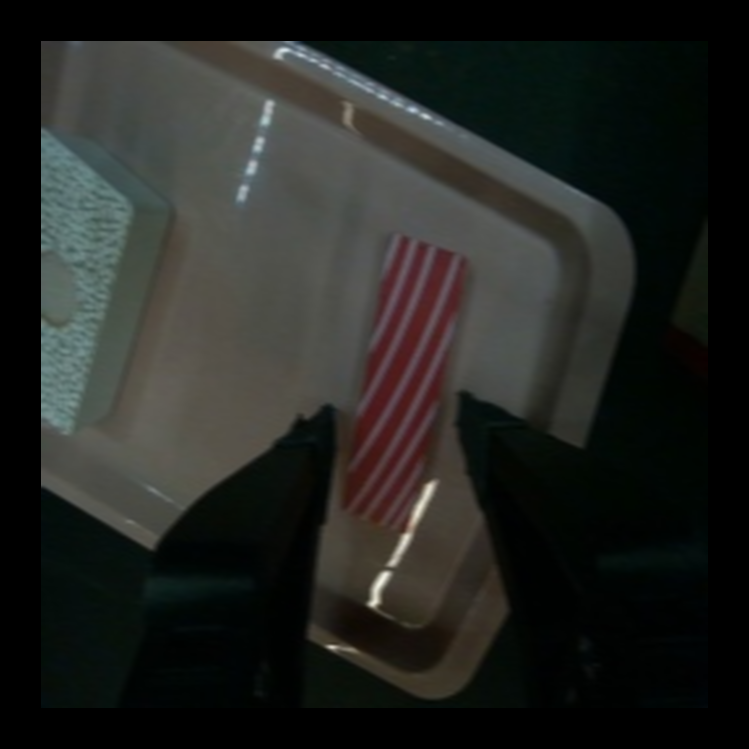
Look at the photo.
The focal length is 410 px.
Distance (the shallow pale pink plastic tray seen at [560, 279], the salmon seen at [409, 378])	58 mm
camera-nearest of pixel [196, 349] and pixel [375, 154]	Pixel [375, 154]
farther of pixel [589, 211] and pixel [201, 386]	Pixel [201, 386]
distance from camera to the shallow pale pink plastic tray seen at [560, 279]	142 mm
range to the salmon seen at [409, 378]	148 mm
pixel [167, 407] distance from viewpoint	182 mm
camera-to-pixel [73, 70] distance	164 mm
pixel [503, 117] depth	143 mm
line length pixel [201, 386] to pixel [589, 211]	157 mm
